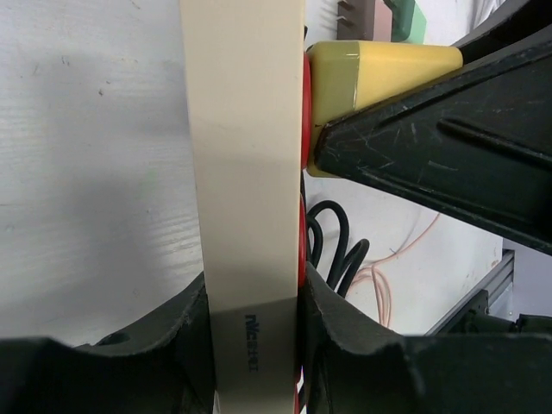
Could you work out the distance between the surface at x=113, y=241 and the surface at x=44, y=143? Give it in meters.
0.054
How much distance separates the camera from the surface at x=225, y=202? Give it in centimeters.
9.1
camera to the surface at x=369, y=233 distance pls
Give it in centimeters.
33.3
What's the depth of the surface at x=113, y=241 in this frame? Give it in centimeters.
17.0
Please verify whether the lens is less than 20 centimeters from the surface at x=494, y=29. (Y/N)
Y
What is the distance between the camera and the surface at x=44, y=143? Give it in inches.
5.8
